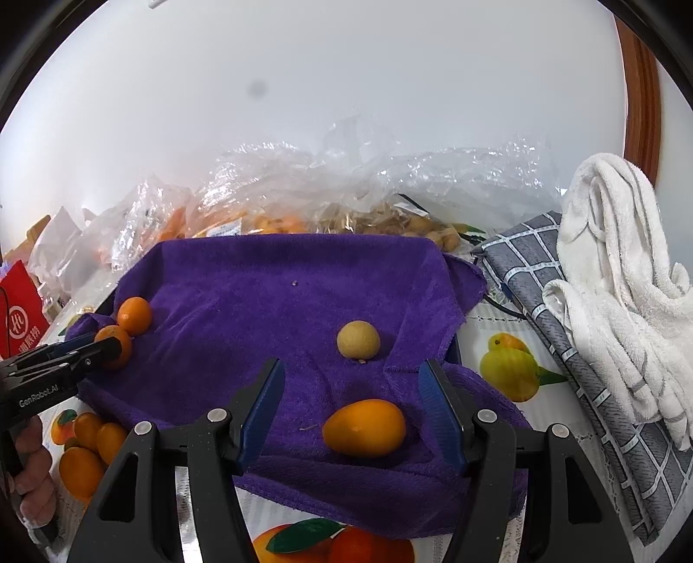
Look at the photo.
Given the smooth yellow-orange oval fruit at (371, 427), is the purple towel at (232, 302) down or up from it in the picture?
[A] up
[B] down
A
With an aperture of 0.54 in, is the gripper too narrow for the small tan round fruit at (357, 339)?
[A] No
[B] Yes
B
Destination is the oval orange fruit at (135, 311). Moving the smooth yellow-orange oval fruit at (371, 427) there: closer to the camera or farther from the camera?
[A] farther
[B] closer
A
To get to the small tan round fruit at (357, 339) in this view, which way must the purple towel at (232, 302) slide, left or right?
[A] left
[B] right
B
